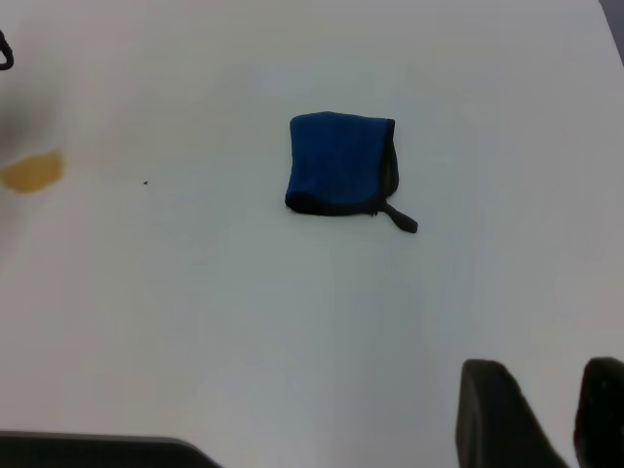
The blue rag: more than 40 cm from the lens or not? True or false?
Answer: True
Say how far the point at x=253, y=166 is from the point at x=147, y=379. Reply in plain English.
Answer: ~23.3 cm
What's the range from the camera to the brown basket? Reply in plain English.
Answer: The camera can't see the brown basket from here.
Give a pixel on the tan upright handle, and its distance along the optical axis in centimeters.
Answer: I can't answer that: there isn't a tan upright handle in the photo.
